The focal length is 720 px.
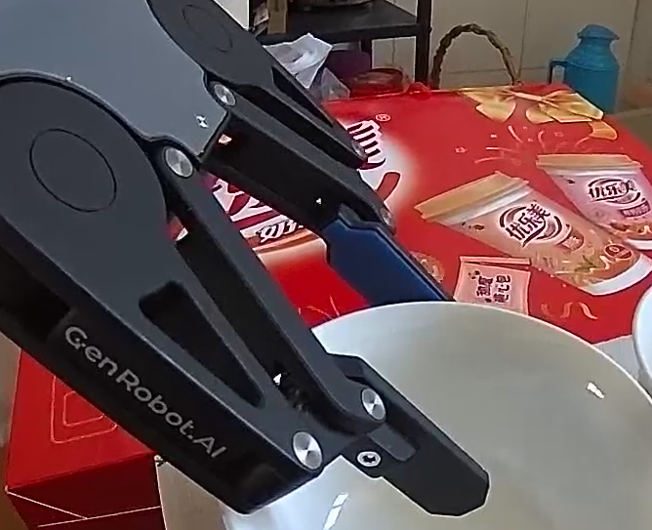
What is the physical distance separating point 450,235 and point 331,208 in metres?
0.212

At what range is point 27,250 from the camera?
99 mm

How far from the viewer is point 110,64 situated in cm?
14.2

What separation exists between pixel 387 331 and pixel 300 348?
0.052 metres

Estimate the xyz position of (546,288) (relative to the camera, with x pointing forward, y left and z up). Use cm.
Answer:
(35.2, -10.9, -1.0)

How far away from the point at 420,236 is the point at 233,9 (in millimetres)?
829

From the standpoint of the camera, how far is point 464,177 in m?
0.459

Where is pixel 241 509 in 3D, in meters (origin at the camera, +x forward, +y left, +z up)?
(0.122, 0.016, -0.042)

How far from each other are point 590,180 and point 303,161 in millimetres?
317

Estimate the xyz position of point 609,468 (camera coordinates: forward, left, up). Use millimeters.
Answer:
(153, -65, -45)

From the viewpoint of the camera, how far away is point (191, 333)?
11.7 centimetres

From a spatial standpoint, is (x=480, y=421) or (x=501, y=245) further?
(x=501, y=245)

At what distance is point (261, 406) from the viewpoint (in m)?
0.118

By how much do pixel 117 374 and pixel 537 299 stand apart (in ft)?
0.896

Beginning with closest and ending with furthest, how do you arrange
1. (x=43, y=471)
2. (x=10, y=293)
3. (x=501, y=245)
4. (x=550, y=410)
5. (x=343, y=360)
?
(x=10, y=293)
(x=343, y=360)
(x=550, y=410)
(x=43, y=471)
(x=501, y=245)

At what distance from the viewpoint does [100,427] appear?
289mm

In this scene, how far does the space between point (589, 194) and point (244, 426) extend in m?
0.377

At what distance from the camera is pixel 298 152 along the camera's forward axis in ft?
0.625

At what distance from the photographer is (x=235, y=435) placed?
11.3 cm

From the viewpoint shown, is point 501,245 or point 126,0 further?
point 501,245

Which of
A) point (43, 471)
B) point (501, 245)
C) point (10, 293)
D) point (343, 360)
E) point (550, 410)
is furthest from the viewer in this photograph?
point (501, 245)

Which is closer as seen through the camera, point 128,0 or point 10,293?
point 10,293

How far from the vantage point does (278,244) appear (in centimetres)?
40.2
